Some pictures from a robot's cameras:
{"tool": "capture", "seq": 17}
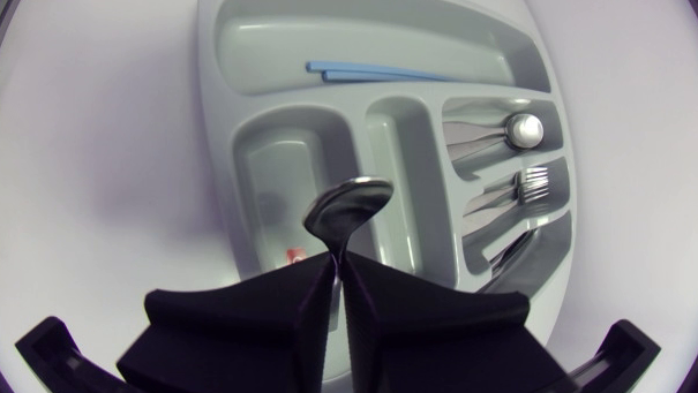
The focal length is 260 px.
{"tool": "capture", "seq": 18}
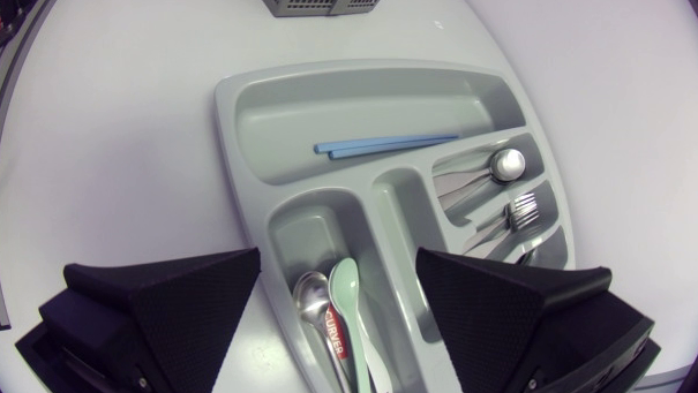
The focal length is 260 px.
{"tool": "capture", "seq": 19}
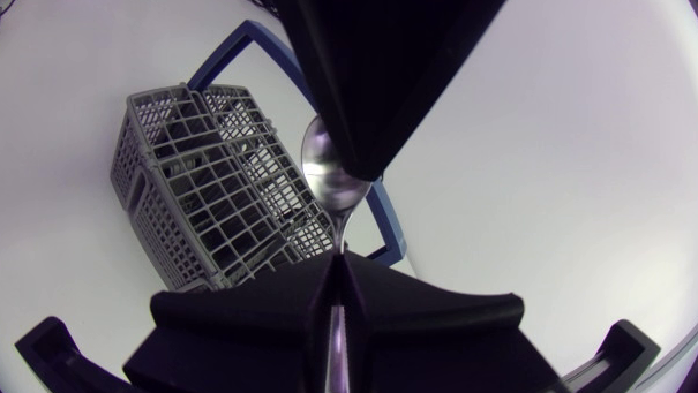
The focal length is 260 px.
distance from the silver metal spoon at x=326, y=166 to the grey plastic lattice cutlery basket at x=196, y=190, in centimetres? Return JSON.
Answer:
{"estimate_cm": 12.3}
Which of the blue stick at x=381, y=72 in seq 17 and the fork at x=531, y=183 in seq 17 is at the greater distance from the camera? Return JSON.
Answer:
{"estimate": "fork"}
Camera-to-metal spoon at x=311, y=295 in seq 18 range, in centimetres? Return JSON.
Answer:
{"estimate_cm": 15.4}
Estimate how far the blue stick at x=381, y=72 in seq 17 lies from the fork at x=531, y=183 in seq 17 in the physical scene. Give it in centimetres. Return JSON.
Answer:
{"estimate_cm": 22.2}
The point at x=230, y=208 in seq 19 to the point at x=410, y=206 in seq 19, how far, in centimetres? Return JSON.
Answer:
{"estimate_cm": 56.7}
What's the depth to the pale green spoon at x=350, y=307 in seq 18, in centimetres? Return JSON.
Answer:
{"estimate_cm": 16.5}
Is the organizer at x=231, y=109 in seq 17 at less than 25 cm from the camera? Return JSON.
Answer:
{"estimate": true}
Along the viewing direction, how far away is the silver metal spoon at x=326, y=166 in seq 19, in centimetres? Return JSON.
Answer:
{"estimate_cm": 9.2}
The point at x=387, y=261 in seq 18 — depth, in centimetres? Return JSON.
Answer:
{"estimate_cm": 15.2}
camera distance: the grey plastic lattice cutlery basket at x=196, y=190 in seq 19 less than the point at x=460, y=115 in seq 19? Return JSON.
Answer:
{"estimate": true}
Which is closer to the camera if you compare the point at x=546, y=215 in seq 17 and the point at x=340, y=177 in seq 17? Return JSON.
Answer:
{"estimate": "point at x=340, y=177 in seq 17"}
